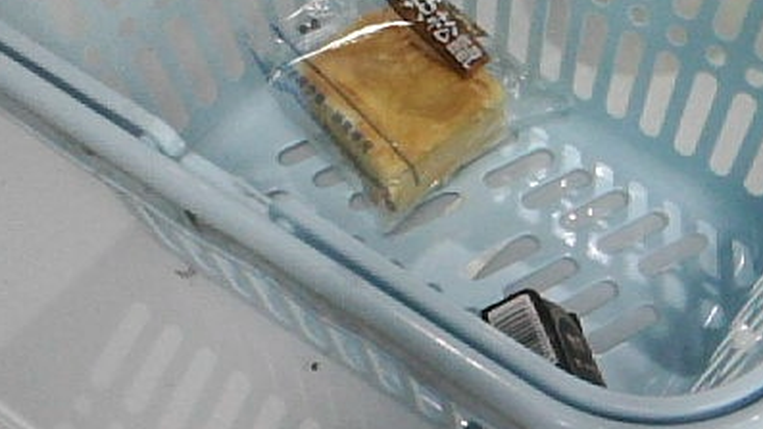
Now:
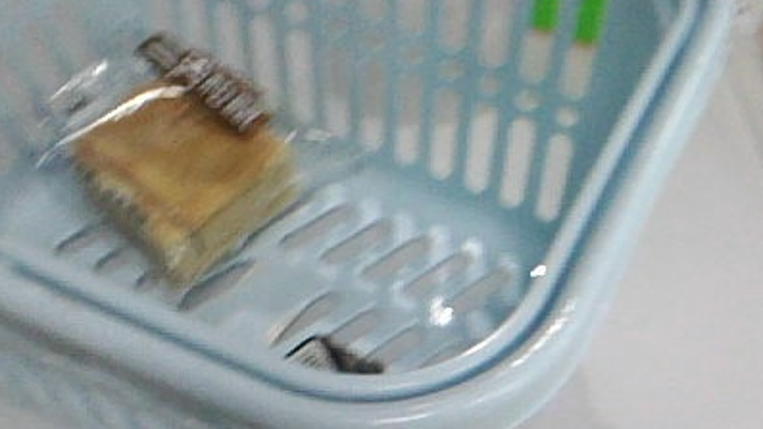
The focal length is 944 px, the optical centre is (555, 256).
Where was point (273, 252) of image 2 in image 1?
[477, 187]
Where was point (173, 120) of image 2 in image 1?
[397, 51]
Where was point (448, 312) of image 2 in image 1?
[643, 271]
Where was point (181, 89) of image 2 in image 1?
[407, 23]
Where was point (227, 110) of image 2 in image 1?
[450, 49]
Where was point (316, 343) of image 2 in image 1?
[525, 297]
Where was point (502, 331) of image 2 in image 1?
[762, 367]
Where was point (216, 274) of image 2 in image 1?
[424, 201]
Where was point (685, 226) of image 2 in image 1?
out of view
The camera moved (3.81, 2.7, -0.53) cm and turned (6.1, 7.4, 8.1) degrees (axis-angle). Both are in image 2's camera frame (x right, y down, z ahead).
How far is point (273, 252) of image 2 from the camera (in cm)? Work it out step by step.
Match in image 1: (477, 187)
Lens distortion: small
With the camera's turn undone = (477, 187) rotated by (-6.1, -7.4, -8.1) degrees = (351, 308)
Parallax in x = 351 - 273 = 78 px
Pixels from centre = 351 - 555 = -204 px
Depth = (focal length * move right - pixels from centre * move ahead) / parallax = (944 * 3.81 - (-204) * (-0.53)) / 78 = (3596.64 - 108.12) / 78 = 3488.52 / 78 = 44.7 cm
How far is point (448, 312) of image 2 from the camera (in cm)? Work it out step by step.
Match in image 1: (643, 271)
Lens distortion: small
With the camera's turn undone = (643, 271) rotated by (-6.1, -7.4, -8.1) degrees = (530, 368)
Parallax in x = 530 - 448 = 82 px
Pixels from centre = 530 - 555 = -25 px
Depth = (focal length * move right - pixels from centre * move ahead) / parallax = (944 * 3.81 - (-25) * (-0.53)) / 82 = (3596.64 - 13.25) / 82 = 3583.39 / 82 = 43.7 cm
